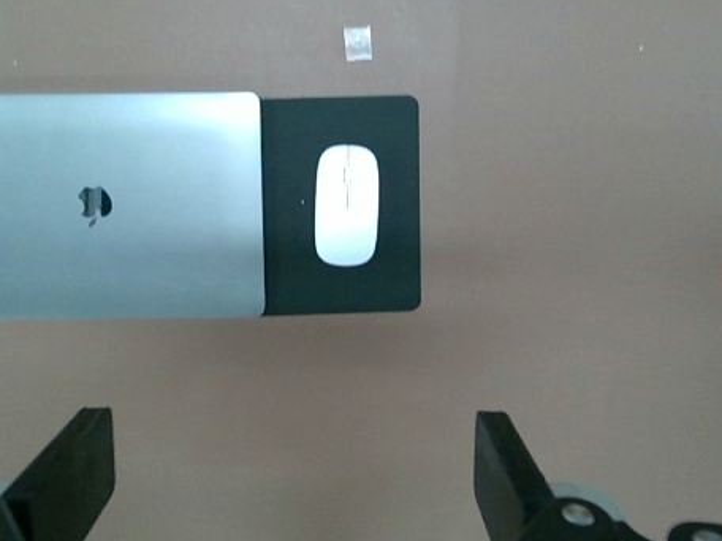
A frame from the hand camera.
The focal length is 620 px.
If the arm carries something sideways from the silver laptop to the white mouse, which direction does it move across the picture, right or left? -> right
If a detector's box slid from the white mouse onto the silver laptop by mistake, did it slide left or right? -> left
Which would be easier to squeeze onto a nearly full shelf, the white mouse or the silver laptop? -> the white mouse
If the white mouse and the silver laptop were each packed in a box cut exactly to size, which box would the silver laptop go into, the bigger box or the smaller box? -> the bigger box
